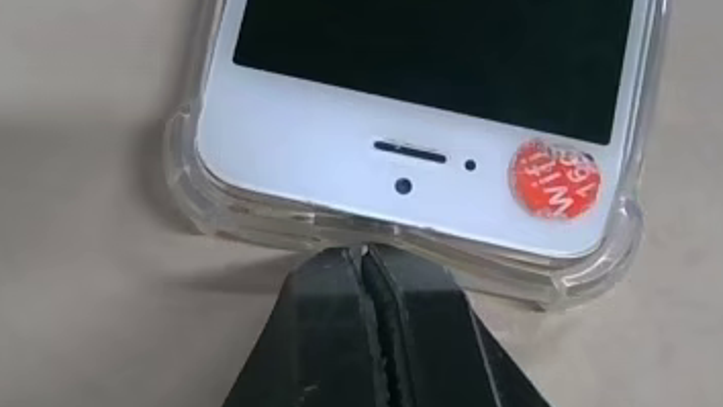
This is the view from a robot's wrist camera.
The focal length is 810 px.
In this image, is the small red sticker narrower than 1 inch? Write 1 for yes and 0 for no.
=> 1
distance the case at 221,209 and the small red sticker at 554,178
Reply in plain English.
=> The case at 221,209 and the small red sticker at 554,178 sit about 1.7 inches from each other.
